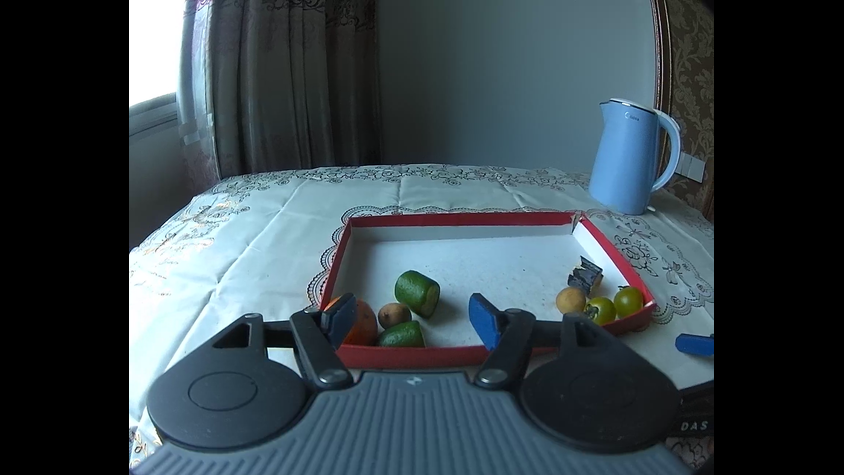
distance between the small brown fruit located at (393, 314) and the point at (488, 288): 10.9 centimeters
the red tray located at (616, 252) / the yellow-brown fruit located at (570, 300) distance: 11.1 centimeters
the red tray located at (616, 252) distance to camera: 26.0 centimeters
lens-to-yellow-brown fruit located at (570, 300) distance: 21.7 centimeters
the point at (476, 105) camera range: 108.9 centimeters
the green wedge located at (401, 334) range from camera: 18.1 centimeters
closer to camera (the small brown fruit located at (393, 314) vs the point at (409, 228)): The small brown fruit located at (393, 314)
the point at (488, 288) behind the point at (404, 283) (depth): 3.5 centimeters
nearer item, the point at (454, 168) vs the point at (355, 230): The point at (355, 230)
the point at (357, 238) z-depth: 33.0 centimeters
